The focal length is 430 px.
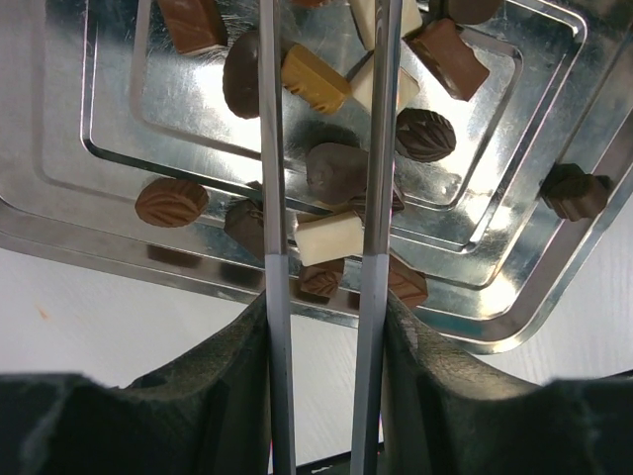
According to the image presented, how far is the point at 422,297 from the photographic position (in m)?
0.249

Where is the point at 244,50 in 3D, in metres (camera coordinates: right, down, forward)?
(-0.030, -0.079, 0.182)

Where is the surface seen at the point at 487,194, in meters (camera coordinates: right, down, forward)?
(0.096, -0.024, 0.235)

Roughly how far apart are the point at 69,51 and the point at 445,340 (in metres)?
0.208

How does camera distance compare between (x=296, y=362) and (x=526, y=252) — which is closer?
(x=526, y=252)

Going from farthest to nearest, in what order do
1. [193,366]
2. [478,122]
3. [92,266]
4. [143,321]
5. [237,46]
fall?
1. [143,321]
2. [92,266]
3. [478,122]
4. [237,46]
5. [193,366]

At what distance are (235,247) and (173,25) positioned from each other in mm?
118

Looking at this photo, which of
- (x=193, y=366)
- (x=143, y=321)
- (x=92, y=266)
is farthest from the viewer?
(x=143, y=321)

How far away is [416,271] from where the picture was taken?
10.12 inches

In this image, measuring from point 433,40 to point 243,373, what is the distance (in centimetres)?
16.1

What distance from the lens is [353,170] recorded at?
0.206 m

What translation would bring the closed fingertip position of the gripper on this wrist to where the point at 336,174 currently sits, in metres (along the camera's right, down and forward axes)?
(0.006, -0.050, 0.058)

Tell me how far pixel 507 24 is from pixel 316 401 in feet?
0.863

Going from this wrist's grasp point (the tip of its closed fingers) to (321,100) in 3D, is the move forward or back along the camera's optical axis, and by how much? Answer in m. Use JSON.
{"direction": "forward", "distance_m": 0.042}

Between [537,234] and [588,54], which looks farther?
[537,234]

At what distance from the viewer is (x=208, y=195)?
0.234 m

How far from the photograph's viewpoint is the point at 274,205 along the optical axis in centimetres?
10.9

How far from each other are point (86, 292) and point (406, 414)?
23.7 cm

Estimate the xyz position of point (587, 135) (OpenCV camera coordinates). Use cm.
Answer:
(14.4, -5.4, 22.0)

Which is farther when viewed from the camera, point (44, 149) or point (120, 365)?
point (120, 365)

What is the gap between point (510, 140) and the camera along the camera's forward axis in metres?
0.221

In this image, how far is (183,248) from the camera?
9.84 inches

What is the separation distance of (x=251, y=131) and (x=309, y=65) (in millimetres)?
48

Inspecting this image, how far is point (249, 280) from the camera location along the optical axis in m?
0.254

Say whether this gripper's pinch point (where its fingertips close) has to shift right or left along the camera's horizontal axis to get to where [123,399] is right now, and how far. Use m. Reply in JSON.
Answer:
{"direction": "left", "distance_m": 0.023}

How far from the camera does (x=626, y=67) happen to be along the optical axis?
20.4cm

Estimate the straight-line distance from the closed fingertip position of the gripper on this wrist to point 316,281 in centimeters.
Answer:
9.3
